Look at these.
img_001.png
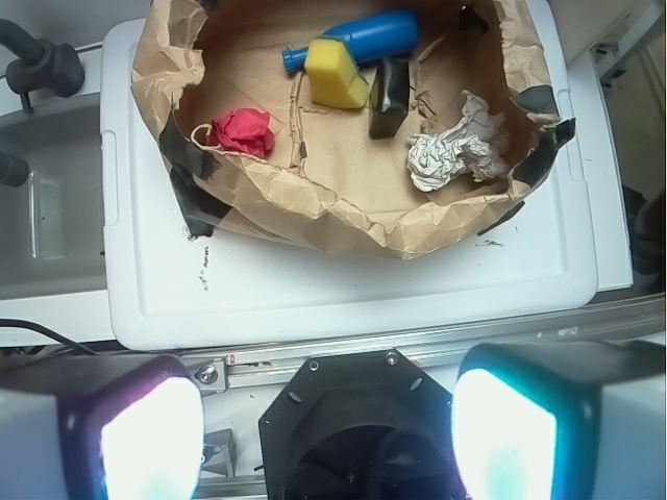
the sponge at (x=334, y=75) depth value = 24.3 cm
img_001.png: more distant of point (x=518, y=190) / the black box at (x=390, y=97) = the black box at (x=390, y=97)
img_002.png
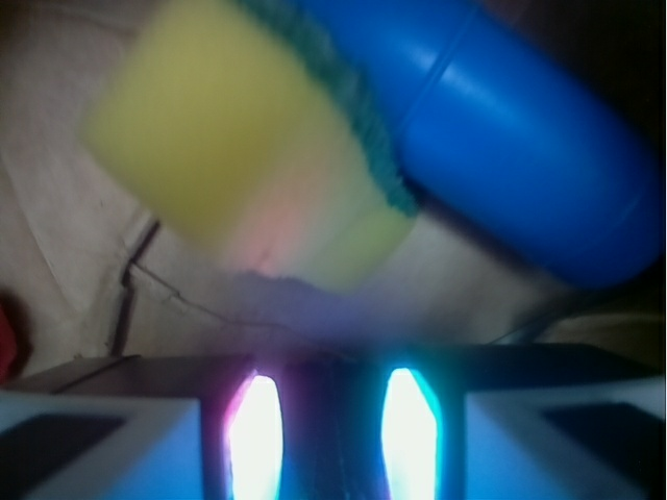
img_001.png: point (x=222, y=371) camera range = 26.8 cm
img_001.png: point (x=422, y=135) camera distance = 26.7 cm
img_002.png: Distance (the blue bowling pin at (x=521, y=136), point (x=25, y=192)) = 11.2 cm
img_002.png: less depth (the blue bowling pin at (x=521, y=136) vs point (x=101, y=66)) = the blue bowling pin at (x=521, y=136)
